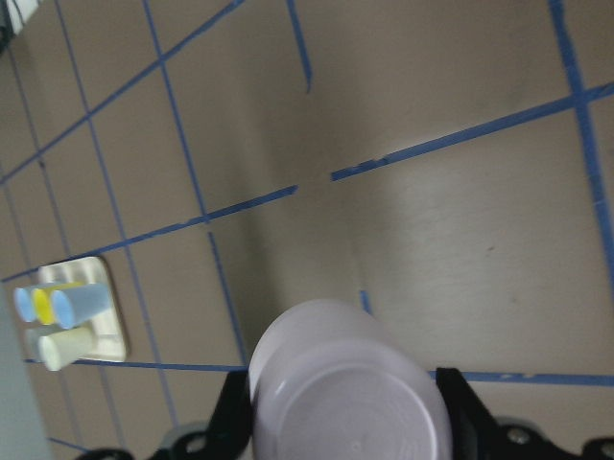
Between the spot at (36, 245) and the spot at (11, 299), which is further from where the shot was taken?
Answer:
The farther one is the spot at (11, 299).
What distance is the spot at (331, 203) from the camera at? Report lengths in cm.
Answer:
Around 51.9 centimeters.
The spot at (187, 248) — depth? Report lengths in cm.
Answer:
It's 70.5 centimeters away.
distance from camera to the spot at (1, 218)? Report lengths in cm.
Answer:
116.4 centimeters or so.
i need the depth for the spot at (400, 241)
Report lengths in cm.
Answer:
About 47.6 centimeters.
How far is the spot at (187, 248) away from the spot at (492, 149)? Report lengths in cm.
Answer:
Around 48.4 centimeters, point to point.
